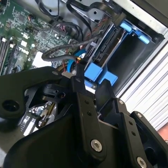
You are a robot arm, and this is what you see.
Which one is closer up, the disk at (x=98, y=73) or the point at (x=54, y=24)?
the disk at (x=98, y=73)
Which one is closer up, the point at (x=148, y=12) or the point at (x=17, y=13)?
the point at (x=148, y=12)
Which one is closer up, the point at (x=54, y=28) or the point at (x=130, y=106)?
the point at (x=54, y=28)
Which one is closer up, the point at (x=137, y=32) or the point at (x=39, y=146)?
the point at (x=39, y=146)
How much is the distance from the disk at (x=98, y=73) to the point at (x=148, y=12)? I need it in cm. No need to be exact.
about 11cm
